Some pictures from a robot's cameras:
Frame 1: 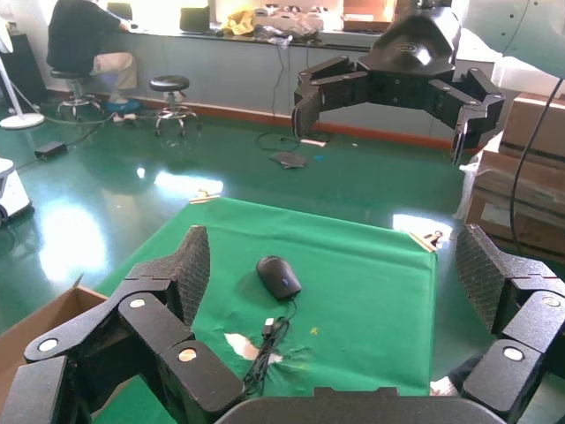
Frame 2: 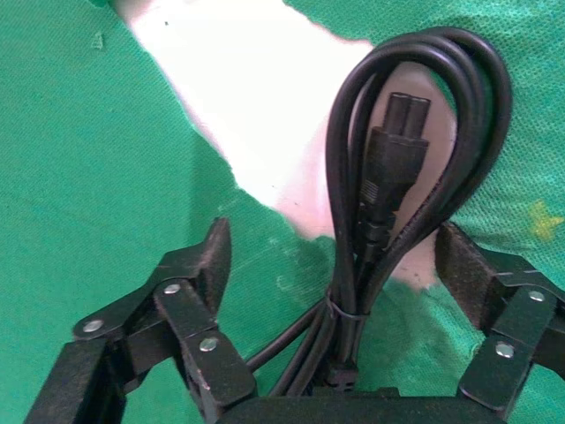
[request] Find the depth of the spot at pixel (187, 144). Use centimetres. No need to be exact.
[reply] 19 cm.
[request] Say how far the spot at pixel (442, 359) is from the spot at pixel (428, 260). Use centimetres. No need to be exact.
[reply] 5 cm.
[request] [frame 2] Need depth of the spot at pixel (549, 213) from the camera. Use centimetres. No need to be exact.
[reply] 14 cm.
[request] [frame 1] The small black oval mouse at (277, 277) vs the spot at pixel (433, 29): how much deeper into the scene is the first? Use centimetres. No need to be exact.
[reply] 34 cm.
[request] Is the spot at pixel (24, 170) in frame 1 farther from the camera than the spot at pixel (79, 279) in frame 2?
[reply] Yes.
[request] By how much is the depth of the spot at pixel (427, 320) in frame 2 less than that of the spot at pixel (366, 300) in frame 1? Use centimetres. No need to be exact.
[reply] 52 cm.
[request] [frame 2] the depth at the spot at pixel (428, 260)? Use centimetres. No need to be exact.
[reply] 16 cm.
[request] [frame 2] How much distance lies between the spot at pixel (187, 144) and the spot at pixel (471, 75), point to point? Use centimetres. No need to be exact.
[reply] 12 cm.
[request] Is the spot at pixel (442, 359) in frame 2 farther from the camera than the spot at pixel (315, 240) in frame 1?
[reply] No.
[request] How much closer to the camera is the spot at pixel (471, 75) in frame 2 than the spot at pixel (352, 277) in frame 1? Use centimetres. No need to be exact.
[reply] 62 cm.
